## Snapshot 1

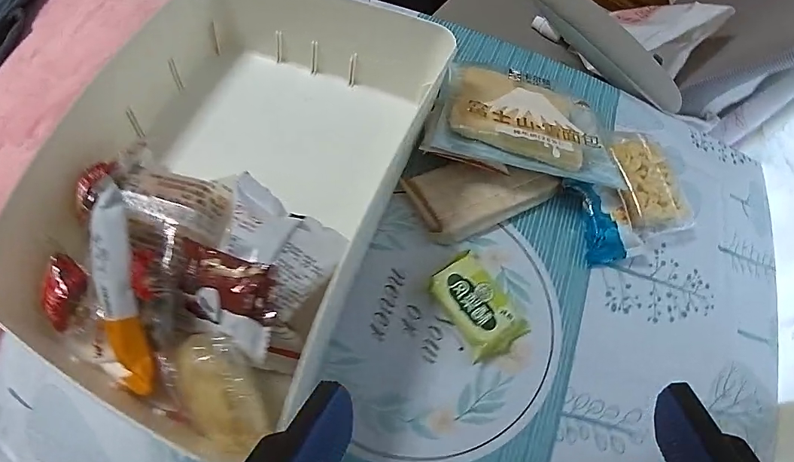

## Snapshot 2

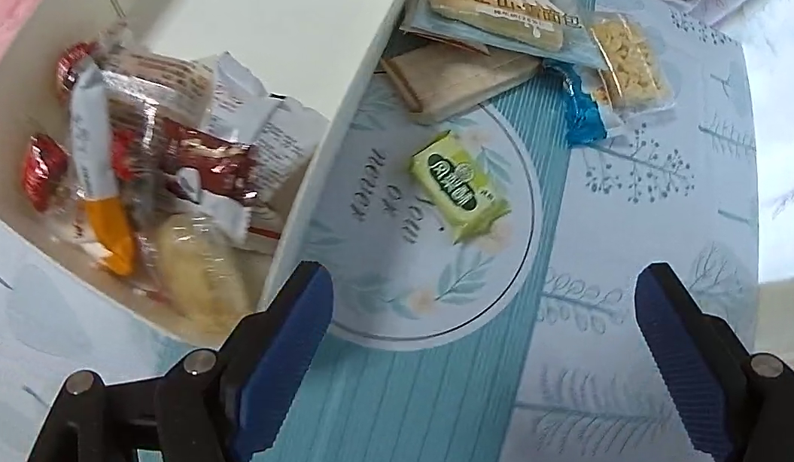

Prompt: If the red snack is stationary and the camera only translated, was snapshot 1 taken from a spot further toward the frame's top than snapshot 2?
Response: yes

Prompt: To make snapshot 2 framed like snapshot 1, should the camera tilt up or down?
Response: up

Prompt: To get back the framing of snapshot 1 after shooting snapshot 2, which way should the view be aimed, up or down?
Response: up

